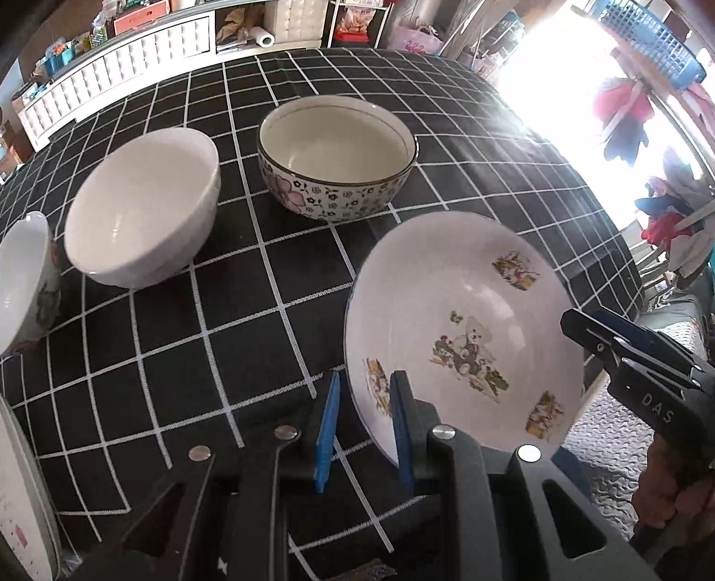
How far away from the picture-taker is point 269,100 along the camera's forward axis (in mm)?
258

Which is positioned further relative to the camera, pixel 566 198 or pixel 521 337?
pixel 566 198

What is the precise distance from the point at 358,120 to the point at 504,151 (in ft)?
0.747

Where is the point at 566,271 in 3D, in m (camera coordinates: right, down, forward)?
(0.219, -0.022, 0.238)

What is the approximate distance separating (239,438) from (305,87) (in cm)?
36.1

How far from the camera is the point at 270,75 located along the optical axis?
28.4 centimetres

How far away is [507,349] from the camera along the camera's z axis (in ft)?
0.595

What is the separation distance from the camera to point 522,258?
0.191 metres

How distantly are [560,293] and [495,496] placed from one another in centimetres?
17.9

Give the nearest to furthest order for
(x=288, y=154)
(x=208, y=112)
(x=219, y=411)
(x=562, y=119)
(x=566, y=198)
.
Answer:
(x=219, y=411)
(x=288, y=154)
(x=208, y=112)
(x=566, y=198)
(x=562, y=119)

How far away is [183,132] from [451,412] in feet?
0.831

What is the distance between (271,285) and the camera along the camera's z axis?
0.572 feet

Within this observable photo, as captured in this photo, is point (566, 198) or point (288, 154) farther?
point (566, 198)

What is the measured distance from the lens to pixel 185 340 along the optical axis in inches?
5.88

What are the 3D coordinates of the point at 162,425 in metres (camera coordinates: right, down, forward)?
(-0.117, 0.078, 0.125)

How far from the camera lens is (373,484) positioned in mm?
136

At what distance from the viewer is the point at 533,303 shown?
0.624ft

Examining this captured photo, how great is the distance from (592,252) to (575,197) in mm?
99

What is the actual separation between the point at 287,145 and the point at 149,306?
0.484 ft

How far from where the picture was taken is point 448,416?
15.4 centimetres

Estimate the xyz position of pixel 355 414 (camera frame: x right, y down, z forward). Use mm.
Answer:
(-2, 71, 152)

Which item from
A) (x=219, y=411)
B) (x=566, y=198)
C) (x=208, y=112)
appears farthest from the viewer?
(x=566, y=198)
